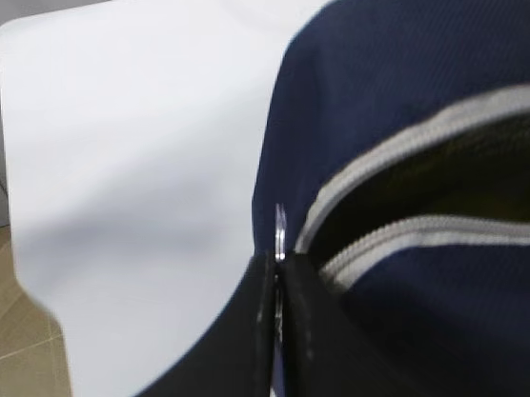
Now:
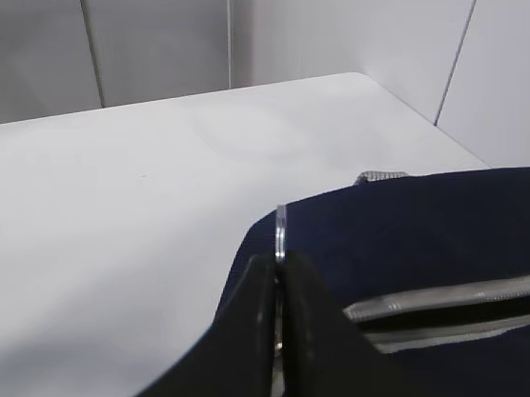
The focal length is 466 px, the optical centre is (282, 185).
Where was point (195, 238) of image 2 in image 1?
[241, 122]
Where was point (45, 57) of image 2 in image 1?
out of view
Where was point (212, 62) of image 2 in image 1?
out of view
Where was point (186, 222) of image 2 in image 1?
[229, 107]
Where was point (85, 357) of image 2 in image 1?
[137, 232]
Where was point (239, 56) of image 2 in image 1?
out of view
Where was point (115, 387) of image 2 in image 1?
[171, 259]
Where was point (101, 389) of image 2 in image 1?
[157, 261]
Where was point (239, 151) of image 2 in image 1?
[280, 37]
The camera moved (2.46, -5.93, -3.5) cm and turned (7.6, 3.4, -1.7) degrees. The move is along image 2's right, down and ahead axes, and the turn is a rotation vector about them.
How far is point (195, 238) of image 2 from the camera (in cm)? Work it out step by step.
In image 1: (241, 122)
Lens distortion: small
With the camera's turn undone = (241, 122) rotated by (-7.6, -3.4, 1.7) degrees = (214, 182)
Parallax in y = 182 - 238 = -56 px
Pixels from centre = 182 - 185 = -3 px
Depth = (focal length · move down - pixels from centre · move ahead) / parallax = (466 · (-5.93) - (-3) · (-3.5)) / (-56) = (-2763.38 - 10.5) / (-56) = -2773.88 / (-56) = 49.5 cm
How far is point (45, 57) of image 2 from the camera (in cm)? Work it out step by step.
In image 1: out of view, so can't triangulate
Estimated depth ≈ 114.7 cm
